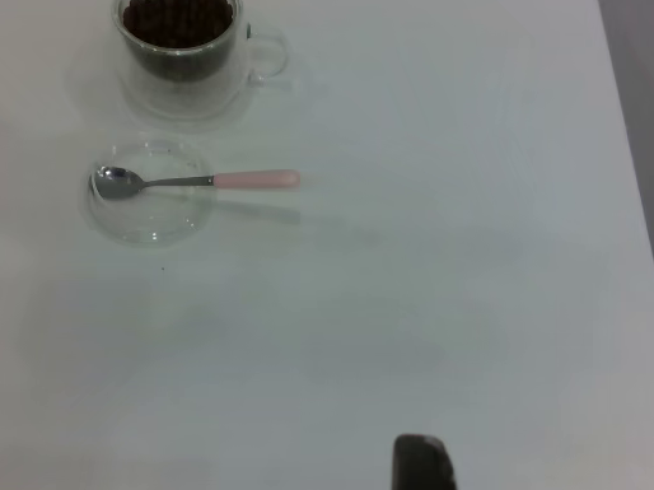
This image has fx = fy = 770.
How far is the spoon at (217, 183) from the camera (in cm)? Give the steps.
True size ≈ 14.2 cm
Endpoints: (93, 183), (298, 183)
Size in the image = 298 − 93 = 205 px
Distance from the camera = focal length × true size ÷ size in the image = 770 × 14.2 ÷ 205 = 53.3 cm
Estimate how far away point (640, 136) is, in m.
1.020
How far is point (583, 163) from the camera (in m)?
0.577
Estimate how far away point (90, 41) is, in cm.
59.9
